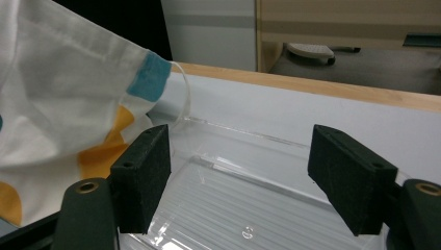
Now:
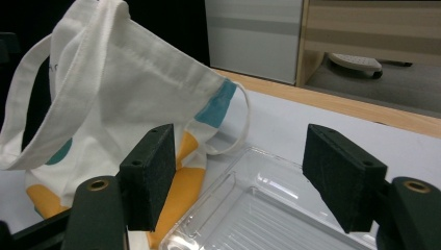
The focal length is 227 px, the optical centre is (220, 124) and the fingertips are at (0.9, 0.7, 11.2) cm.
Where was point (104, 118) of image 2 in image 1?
[29, 93]
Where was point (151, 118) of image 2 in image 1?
[81, 93]
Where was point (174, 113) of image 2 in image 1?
[103, 86]
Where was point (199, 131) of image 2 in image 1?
[134, 105]
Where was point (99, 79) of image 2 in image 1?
[13, 51]
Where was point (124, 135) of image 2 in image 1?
[54, 110]
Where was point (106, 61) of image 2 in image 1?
[19, 35]
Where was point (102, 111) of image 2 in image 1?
[26, 86]
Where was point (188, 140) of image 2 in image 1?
[123, 113]
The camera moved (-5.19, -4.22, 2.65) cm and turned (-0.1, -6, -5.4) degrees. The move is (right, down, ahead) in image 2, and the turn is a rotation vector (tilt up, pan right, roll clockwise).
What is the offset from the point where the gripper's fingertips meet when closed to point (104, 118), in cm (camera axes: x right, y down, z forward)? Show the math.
Same point in image 1: (29, 93)
Lens distortion: small
With the camera's turn undone = (29, 93) rotated by (0.1, 6, 5.4) degrees = (70, 80)
Parallax in y = 80 - 118 = -38 px
Pixels from centre = 80 - 124 = -44 px
Depth = (focal length · move down - pixels from centre · move ahead) / parallax = (227 · (-4.22) - (-44) · 2.65) / (-38) = (-957.94 - (-116.6)) / (-38) = -841.34 / (-38) = 22.1 cm
Right of the camera = (x - centre x) · depth / focal length = (104 - 220) · 22.1 / 227 = -11.3 cm
Down from the camera = (y - centre y) · depth / focal length = (118 - 124) · 22.1 / 227 = -0.6 cm
From the fingertips = (right, down, depth) - fingertips = (-11.3, -0.6, 22.1) - (0.9, 0.7, 11.2) = (-12.2, -1.3, 10.9) cm
Between the fingers? no
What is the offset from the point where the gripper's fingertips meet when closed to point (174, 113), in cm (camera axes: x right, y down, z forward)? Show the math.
Same point in image 1: (103, 86)
Lens distortion: small
With the camera's turn undone = (103, 86) rotated by (0.1, 6, 5.4) degrees = (135, 78)
Parallax in x = 135 - 174 = -39 px
Pixels from centre = 135 - 220 = -85 px
Depth = (focal length · move right - pixels from centre · move ahead) / parallax = (227 · (-5.19) - (-85) · 2.65) / (-39) = (-1178.13 - (-225.25)) / (-39) = -952.88 / (-39) = 24.4 cm
Right of the camera = (x - centre x) · depth / focal length = (174 - 220) · 24.4 / 227 = -4.9 cm
Down from the camera = (y - centre y) · depth / focal length = (113 - 124) · 24.4 / 227 = -1.2 cm
From the fingertips = (right, down, depth) - fingertips = (-4.9, -1.2, 24.4) - (0.9, 0.7, 11.2) = (-5.8, -1.9, 13.2) cm
Between the fingers? no
